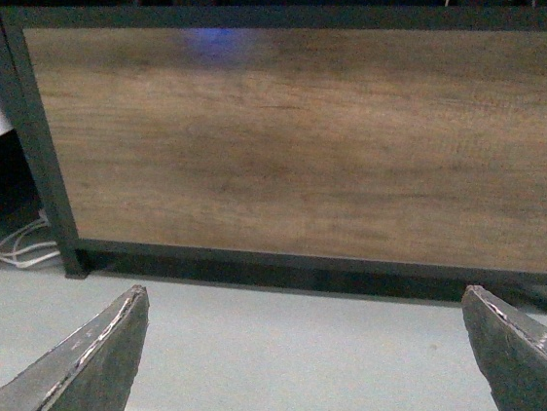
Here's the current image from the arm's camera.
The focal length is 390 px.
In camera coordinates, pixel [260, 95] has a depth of 573 millimetres.
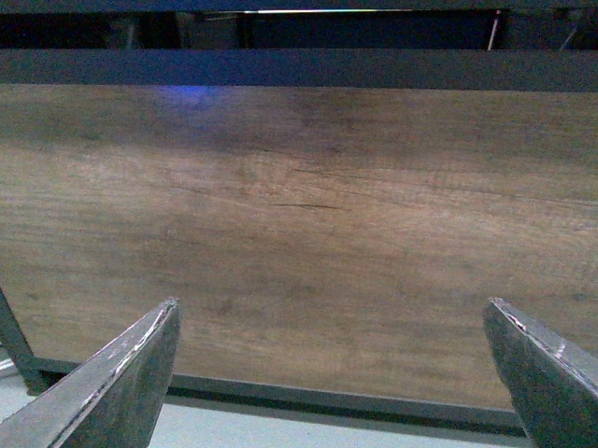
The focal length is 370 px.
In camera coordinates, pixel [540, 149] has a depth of 345 millimetres.
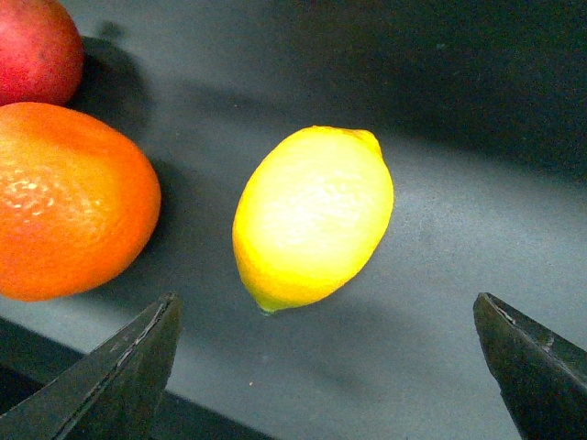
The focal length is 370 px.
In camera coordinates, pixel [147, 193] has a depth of 177 millimetres.
